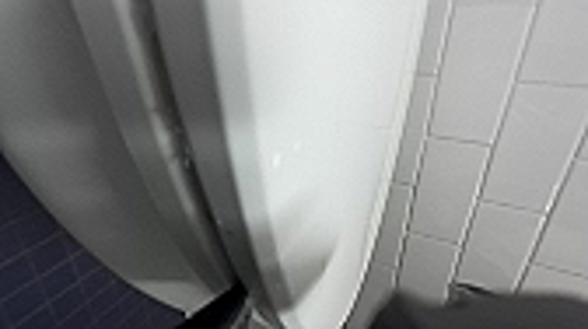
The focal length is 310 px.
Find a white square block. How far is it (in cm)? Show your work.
Pixel: (547, 113)
Endpoints: (517, 205), (556, 88)
Span in pixels = √((556 - 517)² + (205 - 88)²) = 123 px
Physical span ≈ 13.9 cm
Depth = focal length × physical span / span in pixels = 310 × 13.9 / 123 = 35.0 cm
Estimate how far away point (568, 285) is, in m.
0.395
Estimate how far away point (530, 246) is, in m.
0.399
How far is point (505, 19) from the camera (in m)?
0.328
